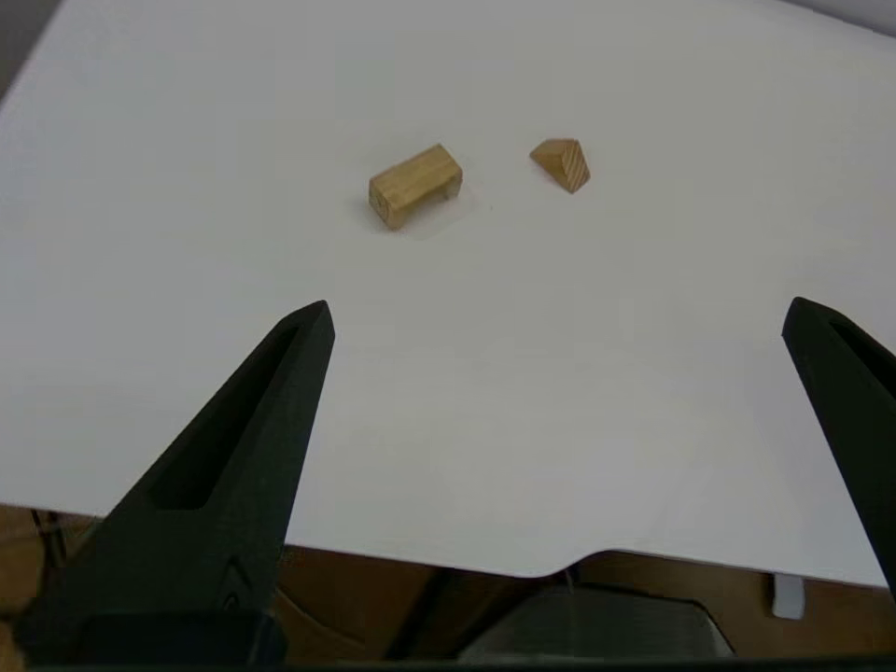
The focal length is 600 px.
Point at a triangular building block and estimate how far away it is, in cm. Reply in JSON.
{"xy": [562, 162], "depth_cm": 46.4}
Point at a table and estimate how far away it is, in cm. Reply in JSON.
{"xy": [515, 391], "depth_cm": 40.8}
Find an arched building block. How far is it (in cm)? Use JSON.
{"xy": [414, 184], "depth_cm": 40.8}
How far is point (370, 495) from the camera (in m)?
0.364
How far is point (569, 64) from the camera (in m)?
0.519
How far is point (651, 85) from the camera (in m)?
0.534
